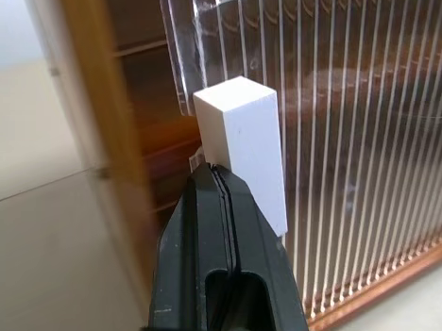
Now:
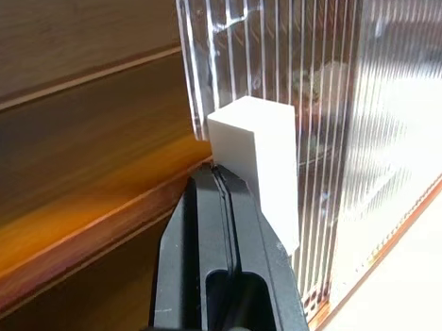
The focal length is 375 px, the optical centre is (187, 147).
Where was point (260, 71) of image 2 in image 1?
moved
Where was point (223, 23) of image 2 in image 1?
moved
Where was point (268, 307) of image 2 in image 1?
on the gripper
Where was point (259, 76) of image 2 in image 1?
moved
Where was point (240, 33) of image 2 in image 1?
moved
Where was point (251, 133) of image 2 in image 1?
moved
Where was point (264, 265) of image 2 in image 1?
on the gripper
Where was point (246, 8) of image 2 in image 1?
moved
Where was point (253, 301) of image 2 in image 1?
on the gripper
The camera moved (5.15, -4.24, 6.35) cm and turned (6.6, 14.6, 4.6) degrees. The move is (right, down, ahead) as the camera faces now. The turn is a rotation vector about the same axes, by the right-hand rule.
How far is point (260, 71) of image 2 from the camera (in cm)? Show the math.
Match in image 1: it moved, so can't triangulate
Depth by eye ≈ 11.6 cm
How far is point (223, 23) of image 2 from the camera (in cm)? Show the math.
Match in image 1: it moved, so can't triangulate
Depth by eye ≈ 10.3 cm
